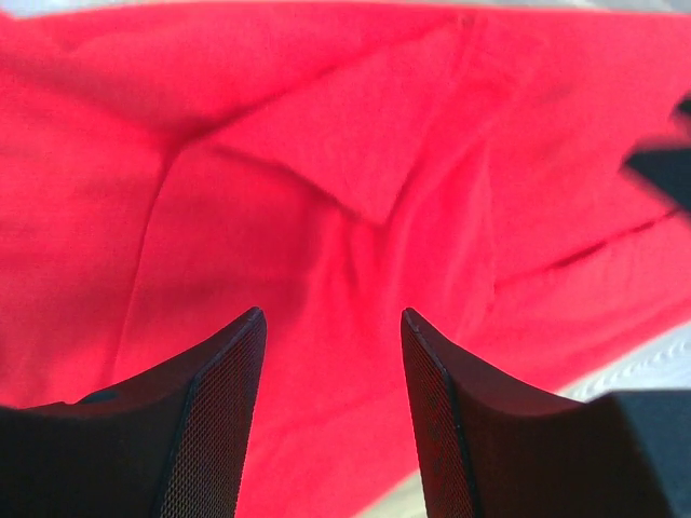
Operator: From the tips of the fingers, how far forward along the approach axis is the red cloth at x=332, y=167? Answer in a sentence.
Robot: The along-axis distance from the fingertips to the red cloth works out to 4.8 centimetres.
